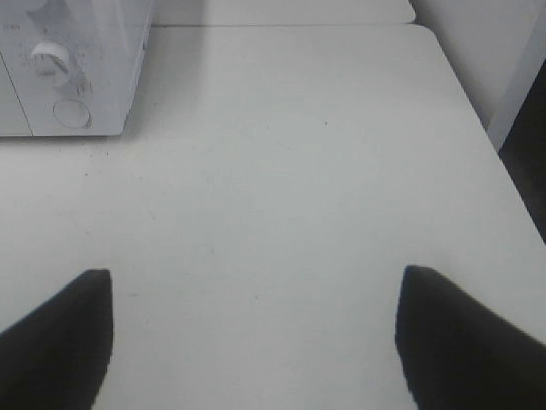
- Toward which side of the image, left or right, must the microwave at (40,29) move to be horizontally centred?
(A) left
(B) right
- (B) right
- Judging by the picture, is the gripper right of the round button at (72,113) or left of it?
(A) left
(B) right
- (B) right
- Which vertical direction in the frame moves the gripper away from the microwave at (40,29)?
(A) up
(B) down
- (B) down
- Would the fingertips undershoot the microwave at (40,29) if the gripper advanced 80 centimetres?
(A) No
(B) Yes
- (A) No
